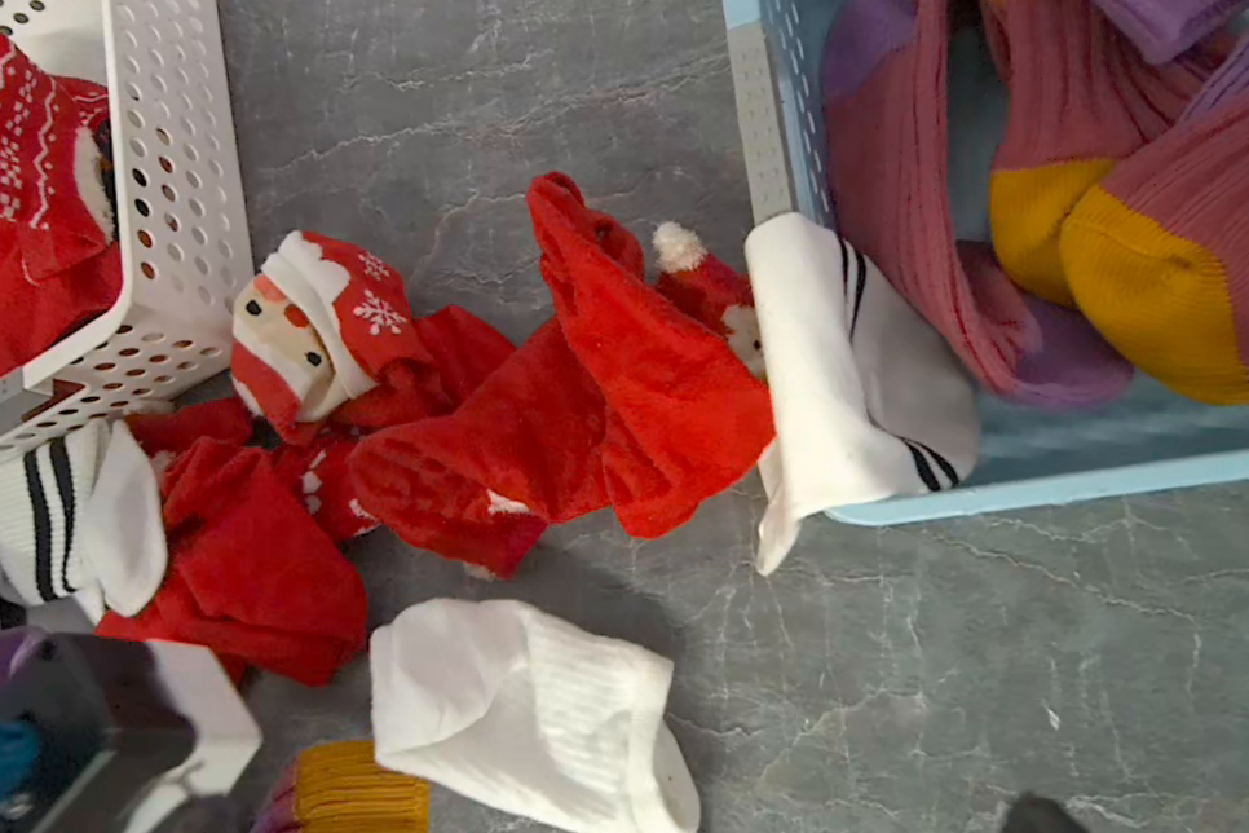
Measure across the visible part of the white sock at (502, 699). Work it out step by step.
Actual size ≈ 12.2 cm
Edge pixels: (385, 626), (697, 820)
Size in the image = √((697 - 385)² + (820 - 626)²) = 367 px
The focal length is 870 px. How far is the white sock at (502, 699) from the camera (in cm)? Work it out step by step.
Distance from the camera = focal length · actual size / size in the image = 870 · 12.2 / 367 = 28.9 cm
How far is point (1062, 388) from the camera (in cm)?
24.8
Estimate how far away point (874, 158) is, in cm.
29.9
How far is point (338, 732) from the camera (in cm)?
35.5
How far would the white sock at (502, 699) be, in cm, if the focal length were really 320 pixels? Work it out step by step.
Distance from the camera = focal length · actual size / size in the image = 320 · 12.2 / 367 = 10.6 cm
